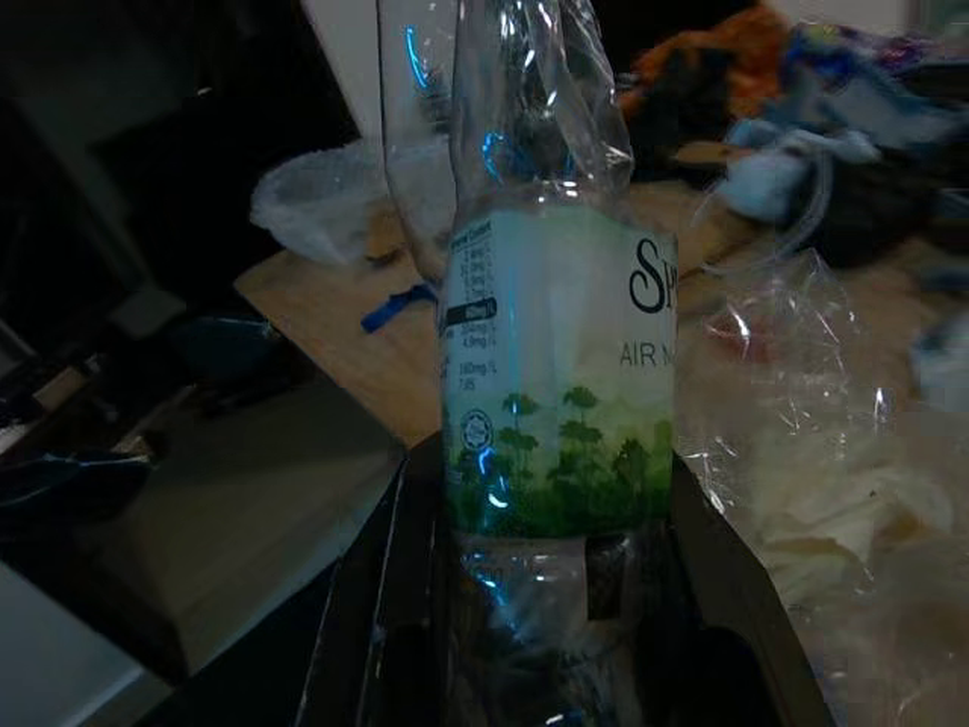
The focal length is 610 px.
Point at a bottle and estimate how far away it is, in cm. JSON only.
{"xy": [560, 306], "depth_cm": 6.7}
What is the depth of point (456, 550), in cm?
7.1
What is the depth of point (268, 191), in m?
0.72
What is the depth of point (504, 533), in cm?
6.9
